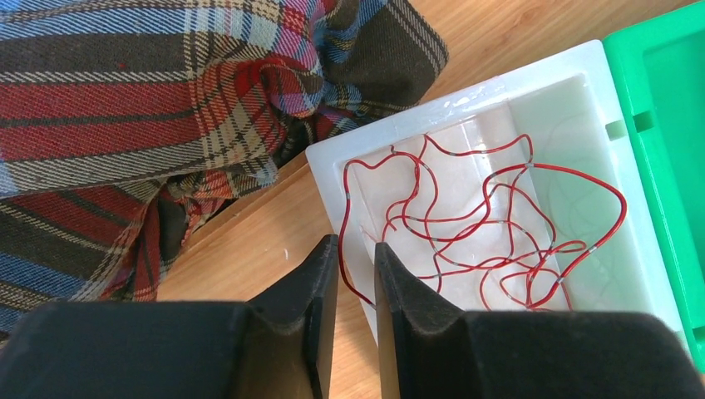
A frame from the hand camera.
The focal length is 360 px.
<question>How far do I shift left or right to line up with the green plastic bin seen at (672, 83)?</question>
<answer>Right 18 cm</answer>
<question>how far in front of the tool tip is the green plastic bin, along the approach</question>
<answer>10 cm</answer>
